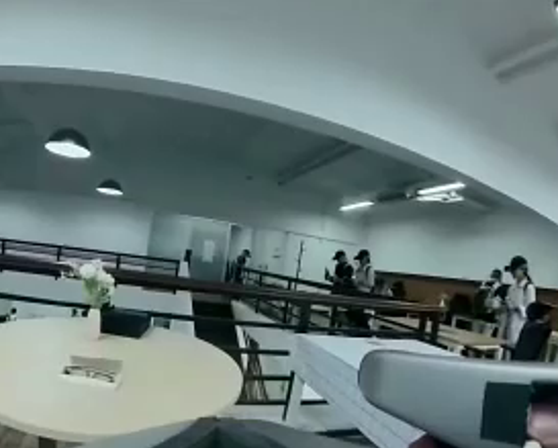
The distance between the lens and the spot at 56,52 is 55.7in.
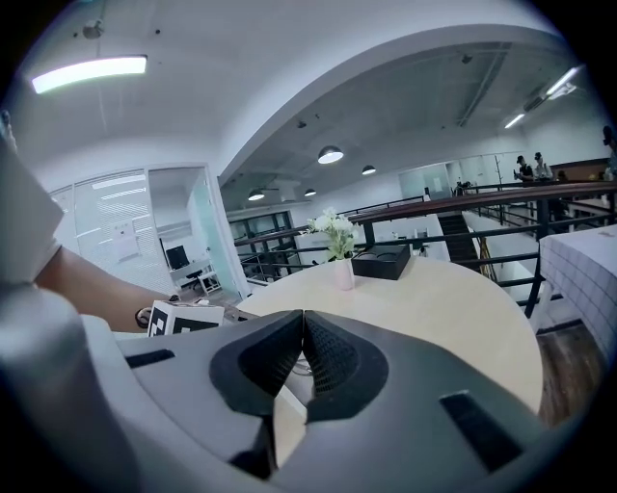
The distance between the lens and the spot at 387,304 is 15.4in.
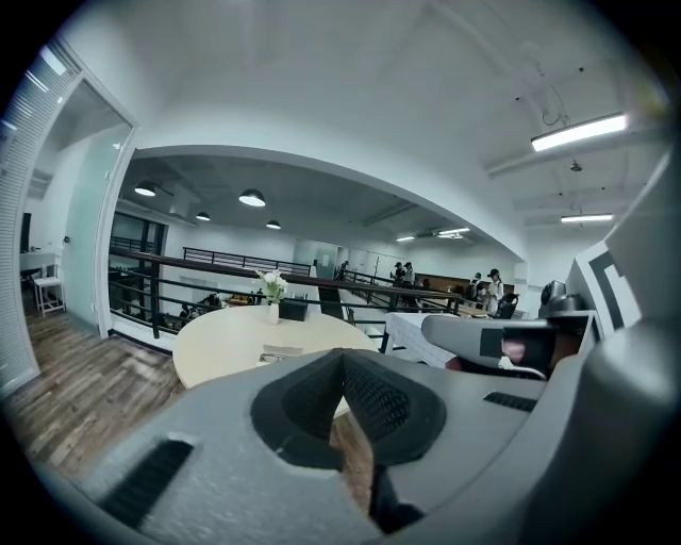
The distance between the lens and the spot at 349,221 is 250.6in.
